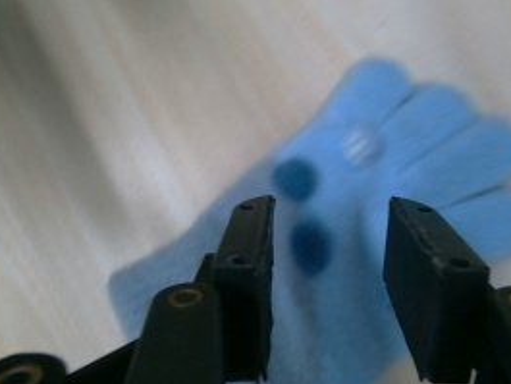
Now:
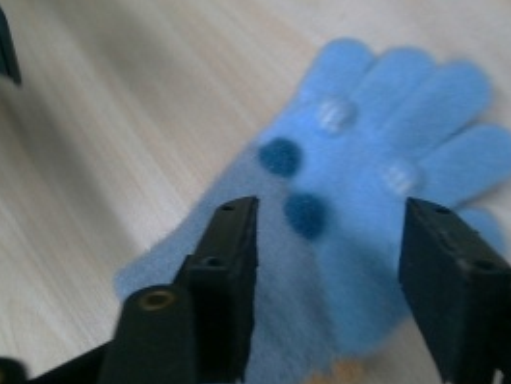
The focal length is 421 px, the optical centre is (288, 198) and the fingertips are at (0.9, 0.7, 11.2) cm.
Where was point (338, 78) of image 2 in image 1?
[371, 105]
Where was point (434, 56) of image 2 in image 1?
[473, 101]
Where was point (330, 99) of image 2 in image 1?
[360, 128]
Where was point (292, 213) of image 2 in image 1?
[300, 242]
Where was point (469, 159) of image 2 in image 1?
[485, 226]
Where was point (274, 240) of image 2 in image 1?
[279, 265]
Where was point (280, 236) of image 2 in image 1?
[284, 263]
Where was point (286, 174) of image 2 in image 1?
[299, 198]
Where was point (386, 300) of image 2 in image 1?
[377, 345]
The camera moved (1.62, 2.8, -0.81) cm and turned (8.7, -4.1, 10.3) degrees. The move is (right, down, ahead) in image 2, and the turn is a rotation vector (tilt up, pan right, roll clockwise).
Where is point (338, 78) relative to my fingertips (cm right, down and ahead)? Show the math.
Match in image 1: (371, 105)
Lens distortion: small
With the camera's turn undone = (371, 105) rotated by (-8.7, 4.1, -10.3) degrees = (388, 153)
Disparity in y = 153 − 78 = 75 px
Pixels from centre = 153 − 198 = -45 px
Depth = (focal length × move down − pixels from centre × move ahead) ÷ disparity = (421 × 2.8 − (-45) × (-0.81)) ÷ 75 = (1178.8 − 36.45) ÷ 75 = 1142.35 ÷ 75 = 15.2 cm
Right of the camera = (x − centre x) × depth ÷ focal length = (338 − 288) × 15.2 ÷ 421 = 1.8 cm
Down from the camera = (y − centre y) × depth ÷ focal length = (78 − 198) × 15.2 ÷ 421 = -4.3 cm
Offset = (right, down, depth) − fingertips = (1.8, -4.3, 15.2) − (0.9, 0.7, 11.2) = (0.9, -5.0, 4.0) cm
Between the fingers? no
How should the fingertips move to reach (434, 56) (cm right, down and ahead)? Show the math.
Match in image 1: (473, 101)
Lens distortion: small
With the camera's turn undone = (473, 101) rotated by (-8.7, 4.1, -10.3) degrees = (489, 130)
Disparity in y = 130 − 56 = 74 px
Pixels from centre = 130 − 198 = -68 px
Depth = (focal length × move down − pixels from centre × move ahead) ÷ disparity = (421 × 2.8 − (-68) × (-0.81)) ÷ 74 = (1178.8 − 55.08) ÷ 74 = 1123.72 ÷ 74 = 15.2 cm
Right of the camera = (x − centre x) × depth ÷ focal length = (434 − 288) × 15.2 ÷ 421 = 5.3 cm
Down from the camera = (y − centre y) × depth ÷ focal length = (56 − 198) × 15.2 ÷ 421 = -5.1 cm
Offset = (right, down, depth) − fingertips = (5.3, -5.1, 15.2) − (0.9, 0.7, 11.2) = (4.4, -5.8, 4.0) cm
Between the fingers? no
